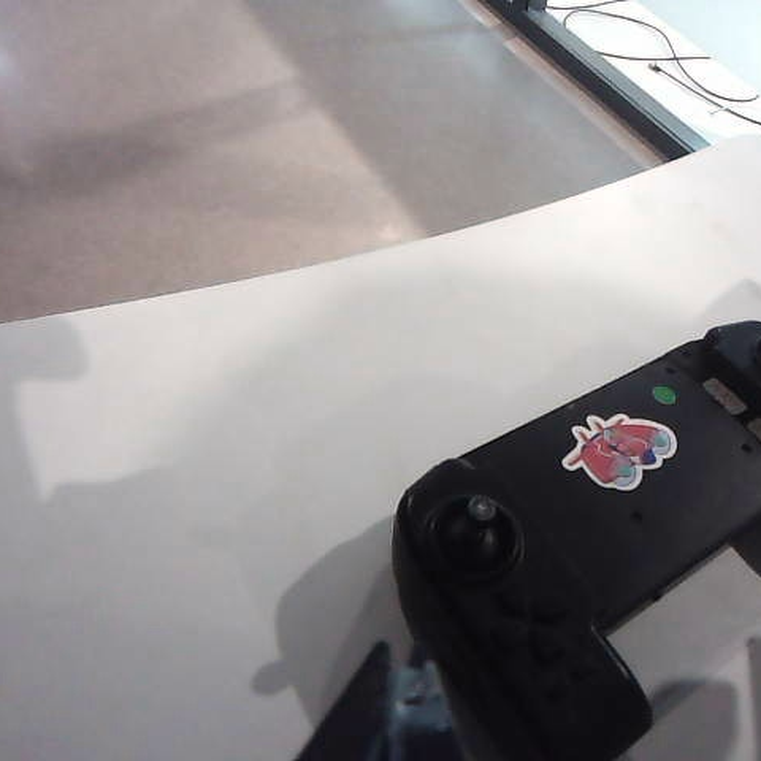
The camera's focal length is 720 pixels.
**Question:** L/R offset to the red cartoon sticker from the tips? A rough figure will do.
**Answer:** 3 inches right

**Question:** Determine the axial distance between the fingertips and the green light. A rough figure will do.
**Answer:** 8 inches

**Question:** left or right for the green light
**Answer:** right

